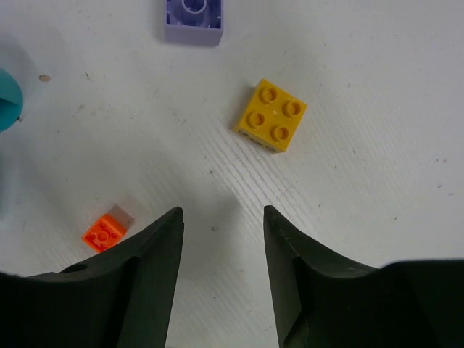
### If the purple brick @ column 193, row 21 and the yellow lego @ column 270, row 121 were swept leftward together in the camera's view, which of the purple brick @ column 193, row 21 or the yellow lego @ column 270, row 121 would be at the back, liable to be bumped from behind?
the yellow lego

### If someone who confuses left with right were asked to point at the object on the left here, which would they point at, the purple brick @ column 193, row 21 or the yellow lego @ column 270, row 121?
the yellow lego

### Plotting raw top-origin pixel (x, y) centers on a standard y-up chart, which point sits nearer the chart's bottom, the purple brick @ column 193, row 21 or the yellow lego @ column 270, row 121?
the purple brick

